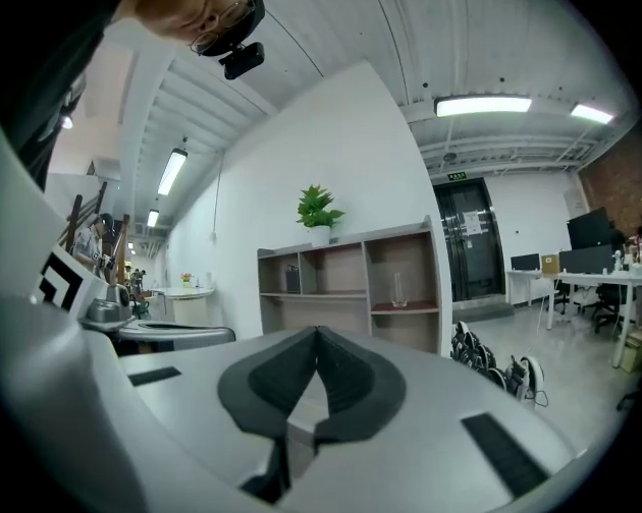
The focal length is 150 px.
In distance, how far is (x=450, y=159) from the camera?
1.554 meters

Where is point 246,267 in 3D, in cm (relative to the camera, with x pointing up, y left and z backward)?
(-8.6, 58.8, -113.9)

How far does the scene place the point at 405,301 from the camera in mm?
537

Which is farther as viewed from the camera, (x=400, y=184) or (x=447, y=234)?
(x=447, y=234)

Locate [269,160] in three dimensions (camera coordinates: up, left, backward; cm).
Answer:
(77.1, 41.4, -107.8)

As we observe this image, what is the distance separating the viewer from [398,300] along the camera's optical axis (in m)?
0.543

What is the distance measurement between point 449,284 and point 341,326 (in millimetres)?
525

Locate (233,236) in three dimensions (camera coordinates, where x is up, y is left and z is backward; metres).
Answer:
(0.175, 0.777, -1.261)

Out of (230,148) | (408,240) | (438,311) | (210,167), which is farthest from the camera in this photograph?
(210,167)

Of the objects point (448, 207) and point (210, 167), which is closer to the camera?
point (210, 167)

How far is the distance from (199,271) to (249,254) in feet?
3.976

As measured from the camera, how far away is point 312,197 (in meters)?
0.636

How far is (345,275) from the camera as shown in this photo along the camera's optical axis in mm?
733

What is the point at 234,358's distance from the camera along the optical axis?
5.6cm

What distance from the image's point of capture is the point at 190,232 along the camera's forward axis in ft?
6.677

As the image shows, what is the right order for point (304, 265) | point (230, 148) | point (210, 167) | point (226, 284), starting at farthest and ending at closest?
point (210, 167) → point (230, 148) → point (226, 284) → point (304, 265)

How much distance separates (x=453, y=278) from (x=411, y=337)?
2.879 m

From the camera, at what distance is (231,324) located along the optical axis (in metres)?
1.252

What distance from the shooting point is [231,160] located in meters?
1.459

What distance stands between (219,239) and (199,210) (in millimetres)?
1006

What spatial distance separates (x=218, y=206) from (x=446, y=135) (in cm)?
311.2

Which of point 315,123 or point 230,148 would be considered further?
point 230,148

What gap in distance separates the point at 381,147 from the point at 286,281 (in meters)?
0.854
